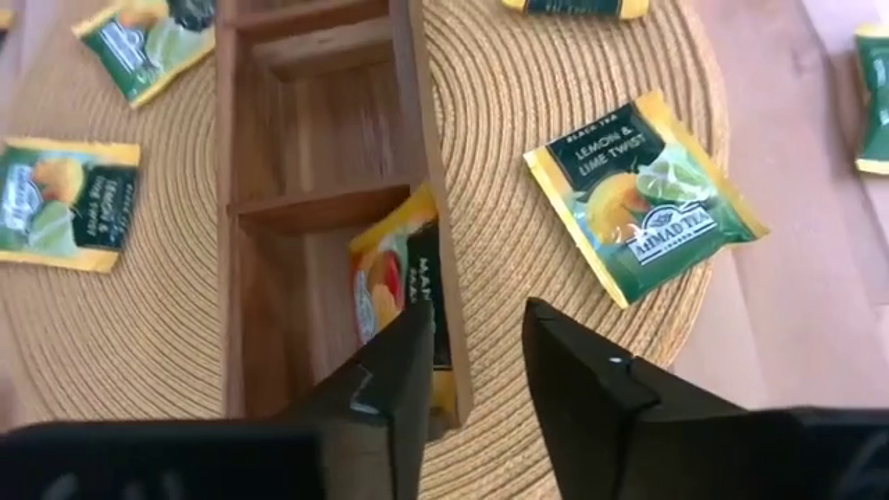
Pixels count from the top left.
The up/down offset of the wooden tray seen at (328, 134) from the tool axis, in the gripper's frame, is 1.2 inches up.
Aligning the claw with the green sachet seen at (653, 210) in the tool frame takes 2.9 inches right and 0.2 inches up.
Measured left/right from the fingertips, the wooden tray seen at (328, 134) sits 2.5 inches left.
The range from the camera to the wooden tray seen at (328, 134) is 8.2 inches.
